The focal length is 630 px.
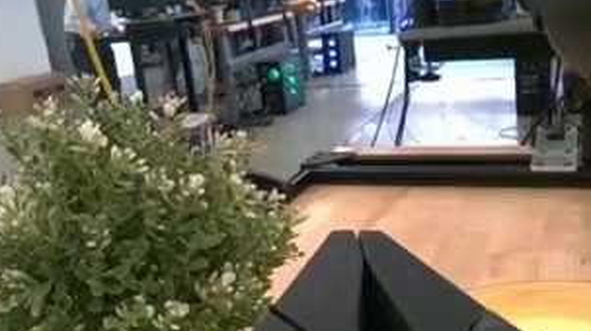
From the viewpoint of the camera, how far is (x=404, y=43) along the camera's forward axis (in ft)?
4.091

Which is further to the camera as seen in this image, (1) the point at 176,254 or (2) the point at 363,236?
(1) the point at 176,254

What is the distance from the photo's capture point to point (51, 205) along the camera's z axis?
0.268 metres

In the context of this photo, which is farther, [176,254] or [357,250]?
[176,254]

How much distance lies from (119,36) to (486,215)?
4.065 meters

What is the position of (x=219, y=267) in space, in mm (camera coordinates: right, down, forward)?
(-34, 46, 287)

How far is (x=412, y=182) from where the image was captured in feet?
2.548

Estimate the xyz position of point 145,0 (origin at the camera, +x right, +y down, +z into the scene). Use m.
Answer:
(-1.071, -1.177, 4.494)

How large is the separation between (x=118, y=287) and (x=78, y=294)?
0.058ft

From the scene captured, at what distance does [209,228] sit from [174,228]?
0.015 metres

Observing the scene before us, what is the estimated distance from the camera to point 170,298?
272 millimetres

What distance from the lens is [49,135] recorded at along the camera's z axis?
0.299 m

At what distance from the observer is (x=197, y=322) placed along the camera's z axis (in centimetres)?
27.3

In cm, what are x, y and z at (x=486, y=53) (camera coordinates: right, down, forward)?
(35.0, -20.6, 114.8)

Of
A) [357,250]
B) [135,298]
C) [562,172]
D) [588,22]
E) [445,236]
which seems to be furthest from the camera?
[562,172]

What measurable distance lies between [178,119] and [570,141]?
0.610 m

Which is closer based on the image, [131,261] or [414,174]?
[131,261]

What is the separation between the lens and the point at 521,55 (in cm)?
110.5

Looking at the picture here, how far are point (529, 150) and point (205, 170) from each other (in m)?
0.594

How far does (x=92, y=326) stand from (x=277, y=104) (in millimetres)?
4687

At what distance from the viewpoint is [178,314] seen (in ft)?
0.866

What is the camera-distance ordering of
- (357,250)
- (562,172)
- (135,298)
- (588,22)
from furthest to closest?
1. (562,172)
2. (588,22)
3. (135,298)
4. (357,250)

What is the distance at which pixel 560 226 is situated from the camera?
0.602 meters
